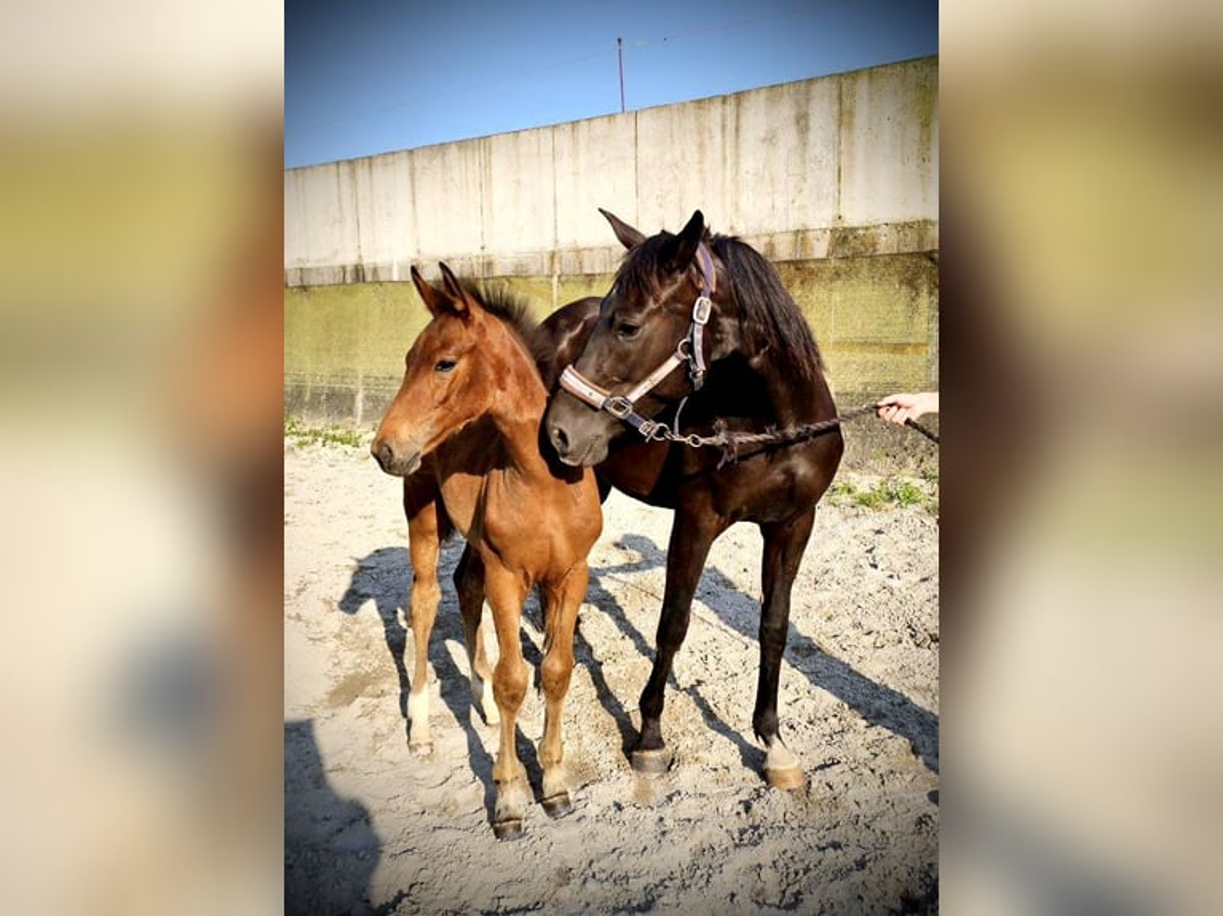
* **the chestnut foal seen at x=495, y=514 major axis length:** 167 cm
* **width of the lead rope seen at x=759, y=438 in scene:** 3 cm
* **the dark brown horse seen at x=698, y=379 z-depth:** 254 cm
